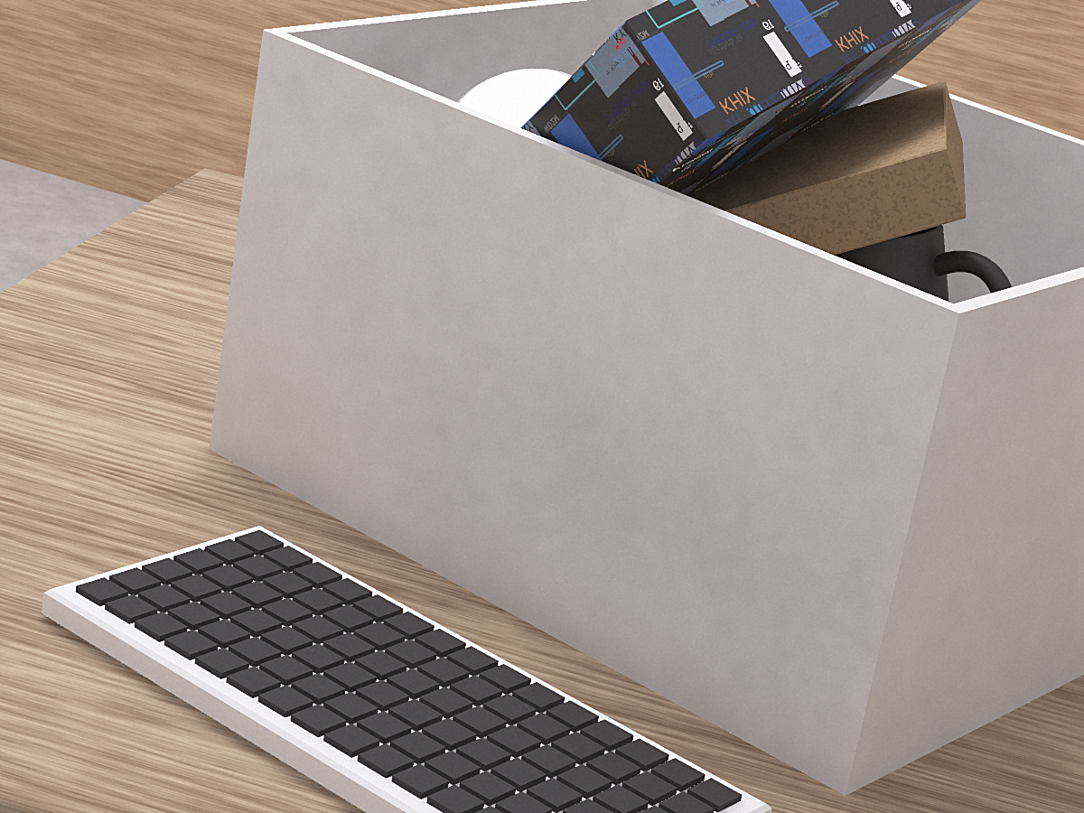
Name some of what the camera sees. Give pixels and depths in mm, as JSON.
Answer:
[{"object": "keyboard", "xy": [369, 689], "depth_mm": 1125}]

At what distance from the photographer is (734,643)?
45.97 inches

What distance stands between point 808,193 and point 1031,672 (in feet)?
0.811

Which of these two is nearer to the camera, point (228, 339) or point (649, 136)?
point (649, 136)

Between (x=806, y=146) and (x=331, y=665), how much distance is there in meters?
0.349

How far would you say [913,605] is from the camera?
44.36 inches

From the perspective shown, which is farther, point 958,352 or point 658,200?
point 658,200

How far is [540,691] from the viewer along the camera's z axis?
1.148 meters

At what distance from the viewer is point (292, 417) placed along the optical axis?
4.346 feet

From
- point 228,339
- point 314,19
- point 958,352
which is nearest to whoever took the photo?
point 958,352

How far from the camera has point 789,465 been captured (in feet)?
3.711

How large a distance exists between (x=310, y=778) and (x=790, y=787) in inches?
8.19

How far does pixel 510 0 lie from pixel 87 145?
81.9 centimetres

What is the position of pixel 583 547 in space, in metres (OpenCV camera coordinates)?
(0.019, 0.064, 1.215)

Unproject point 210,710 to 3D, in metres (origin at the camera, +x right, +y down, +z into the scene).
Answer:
(-0.136, 0.125, 1.111)

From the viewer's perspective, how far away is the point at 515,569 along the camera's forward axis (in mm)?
1245

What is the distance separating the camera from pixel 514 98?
1337 millimetres

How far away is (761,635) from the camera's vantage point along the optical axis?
1157 millimetres
